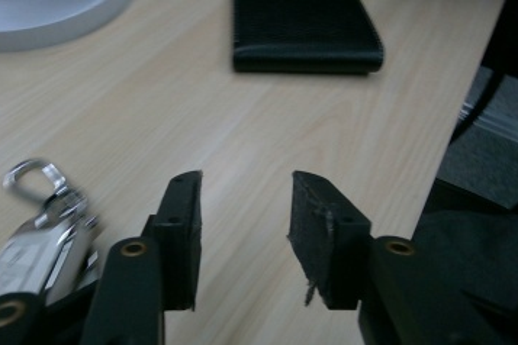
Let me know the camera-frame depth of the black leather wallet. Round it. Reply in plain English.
About 0.22 m.
